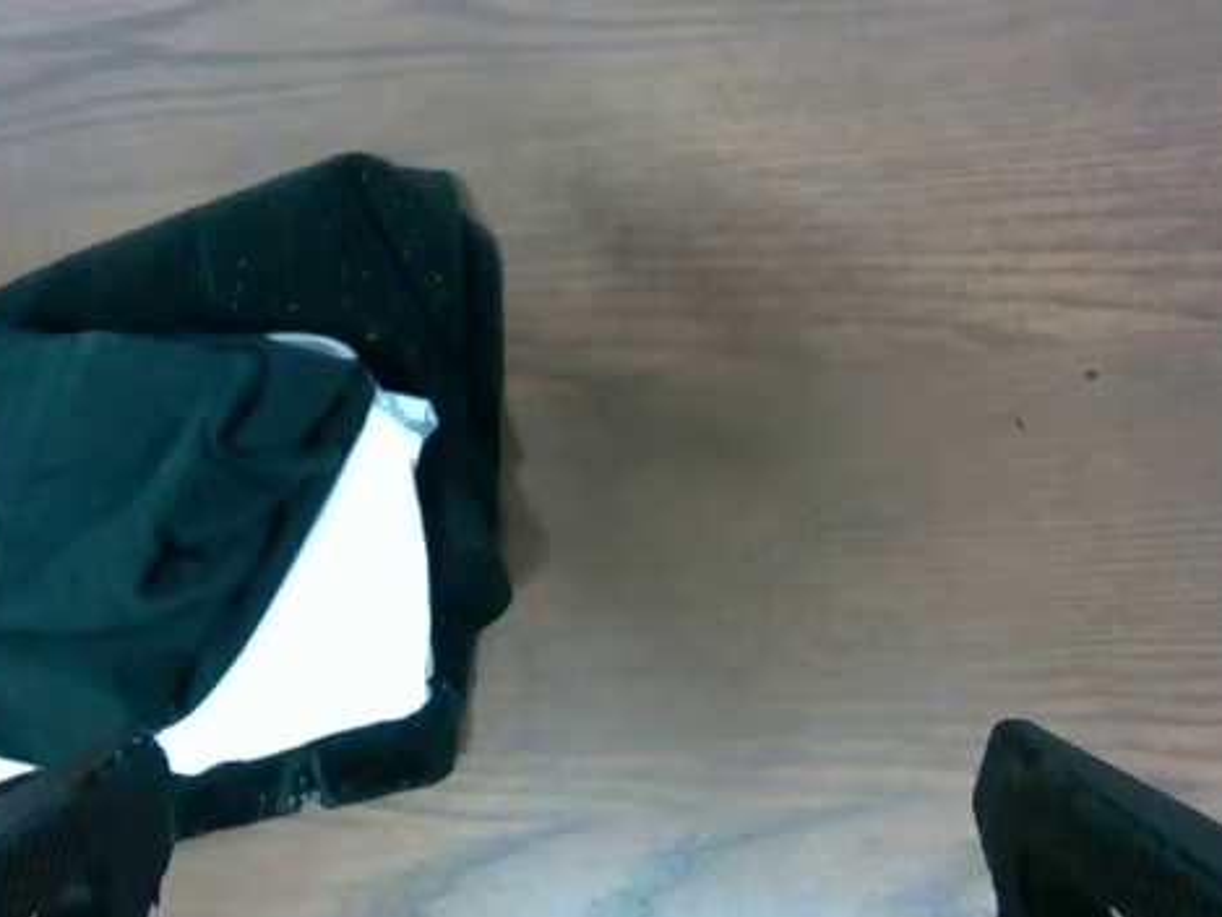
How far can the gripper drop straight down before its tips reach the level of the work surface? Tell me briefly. The fingertips are 10.0in off the work surface.
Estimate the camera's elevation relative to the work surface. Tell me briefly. The camera is 13.9in above the work surface.
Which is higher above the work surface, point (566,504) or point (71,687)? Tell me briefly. Of point (566,504) and point (71,687), point (71,687) is higher.
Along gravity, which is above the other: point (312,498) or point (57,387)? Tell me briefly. Of point (312,498) and point (57,387), point (57,387) is higher.
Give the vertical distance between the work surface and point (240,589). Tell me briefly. Relative to the work surface, the height of point (240,589) is 4.3in.
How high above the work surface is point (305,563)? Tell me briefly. Point (305,563) is 3.8in above the work surface.
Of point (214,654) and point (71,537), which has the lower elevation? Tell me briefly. The one that's lower is point (214,654).
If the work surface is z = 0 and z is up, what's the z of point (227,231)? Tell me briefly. Measured up from the work surface, point (227,231) is at 2.6in.
